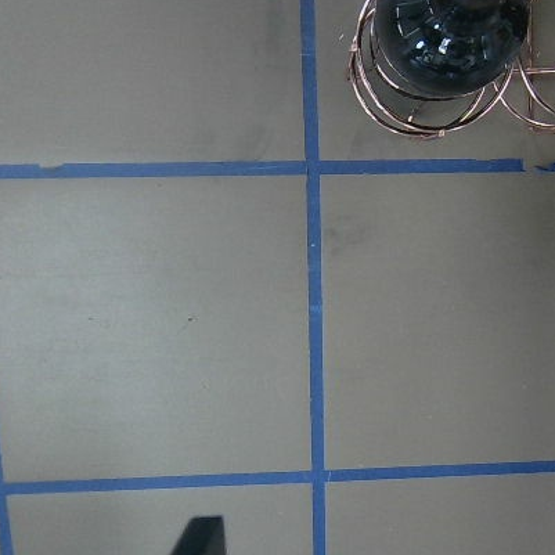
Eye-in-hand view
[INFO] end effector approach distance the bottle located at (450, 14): 117mm
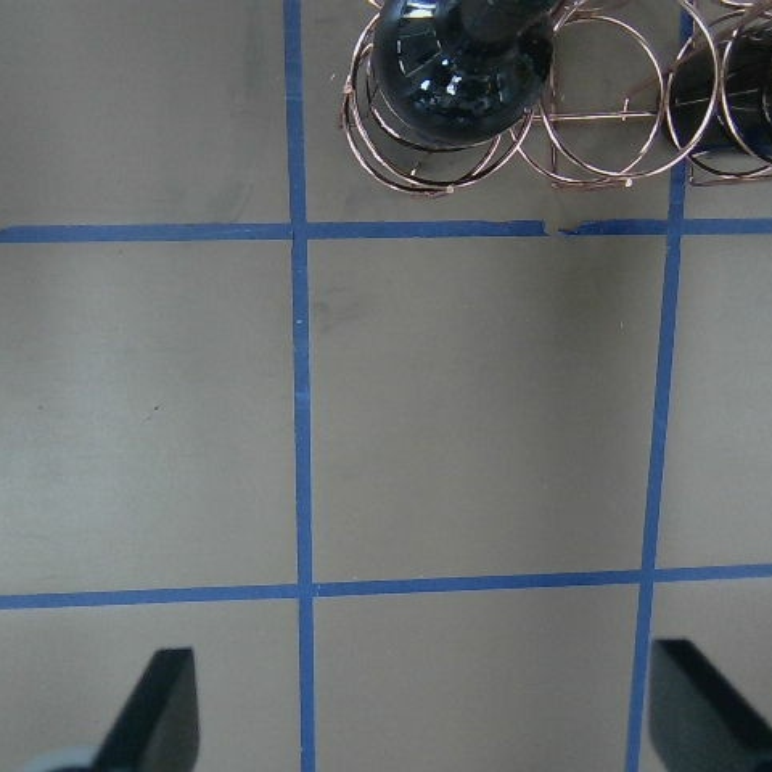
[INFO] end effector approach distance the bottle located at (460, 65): 122mm
